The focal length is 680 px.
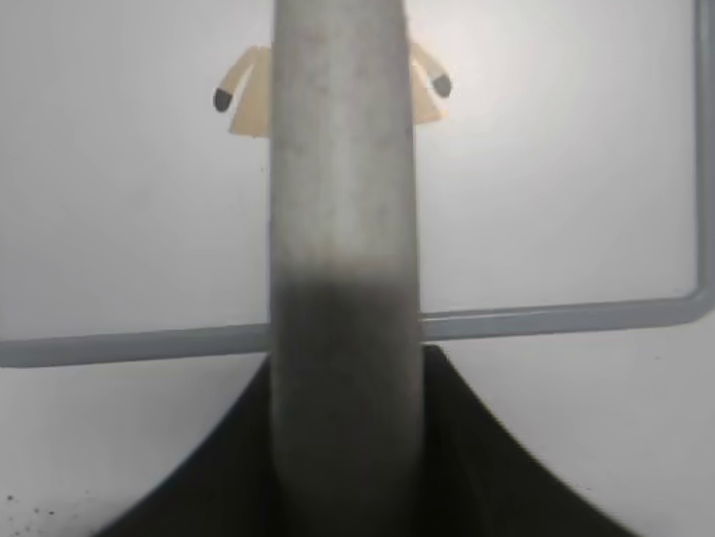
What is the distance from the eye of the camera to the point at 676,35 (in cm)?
18.9

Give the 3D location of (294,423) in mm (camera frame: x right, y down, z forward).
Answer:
(-8, 21, 91)

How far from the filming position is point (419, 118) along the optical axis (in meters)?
0.20

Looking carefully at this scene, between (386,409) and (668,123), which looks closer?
(386,409)

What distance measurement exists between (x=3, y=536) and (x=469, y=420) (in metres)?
0.19

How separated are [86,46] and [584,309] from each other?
0.16 meters

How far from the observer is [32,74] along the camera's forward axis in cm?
20.0

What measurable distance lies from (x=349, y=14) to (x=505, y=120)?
0.11 metres

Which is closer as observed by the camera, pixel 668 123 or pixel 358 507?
pixel 358 507

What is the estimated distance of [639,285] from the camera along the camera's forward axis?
197 mm

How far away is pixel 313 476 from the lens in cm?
8.9

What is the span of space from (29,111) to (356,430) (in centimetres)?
16.2

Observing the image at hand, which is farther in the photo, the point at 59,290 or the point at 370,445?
the point at 59,290

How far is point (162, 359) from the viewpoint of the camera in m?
0.21

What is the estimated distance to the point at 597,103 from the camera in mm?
192

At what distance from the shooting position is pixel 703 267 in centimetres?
19.5

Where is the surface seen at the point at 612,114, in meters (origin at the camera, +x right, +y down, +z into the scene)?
(0.072, -0.043, 0.192)

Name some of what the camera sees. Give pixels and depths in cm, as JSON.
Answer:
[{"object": "handle", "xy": [340, 163], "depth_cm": 9.1}]
